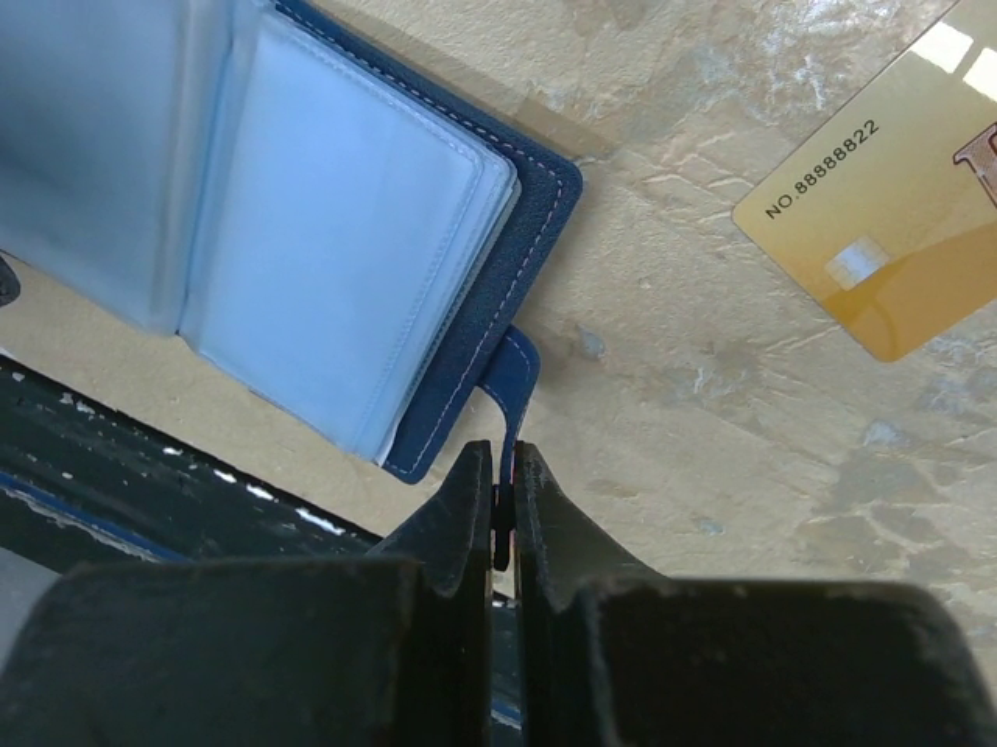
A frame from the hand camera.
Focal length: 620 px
**Which side of the wallet would you tap to send it away from the middle of the picture, right or left?**
right

**If the amber credit card at (877, 217) tows the wallet behind it, which way is the pair heading in the image, left or right?**
right

**Would the NumPy slice img[:, img.shape[1] // 2:] include the amber credit card at (877, 217)?**
yes

